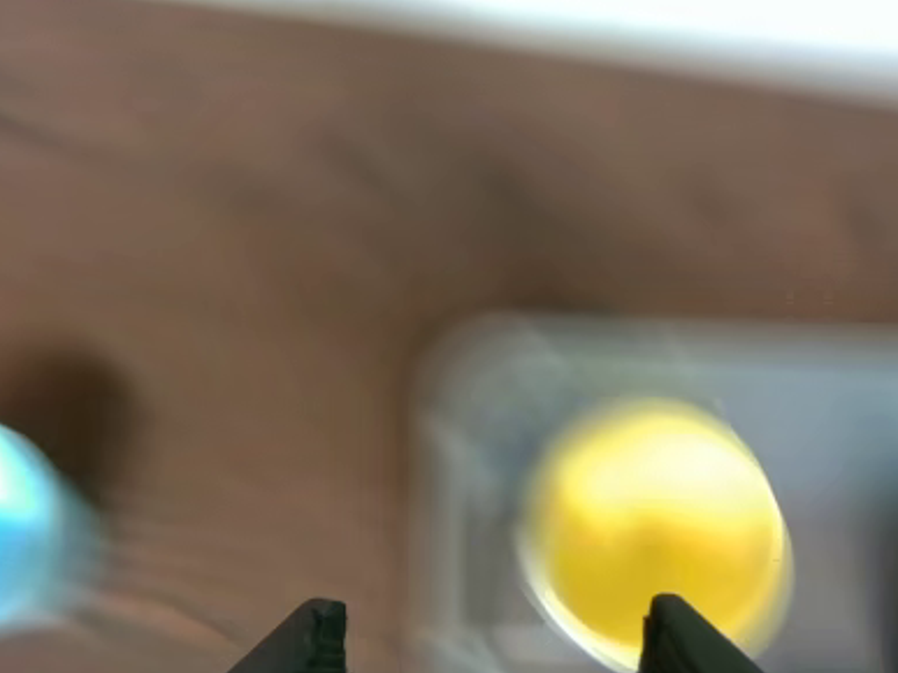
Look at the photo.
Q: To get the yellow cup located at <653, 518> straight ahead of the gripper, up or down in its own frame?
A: Down
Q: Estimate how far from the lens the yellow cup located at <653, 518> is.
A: 22.2 centimeters
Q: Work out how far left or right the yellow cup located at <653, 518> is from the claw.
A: Right: 5.3 centimeters
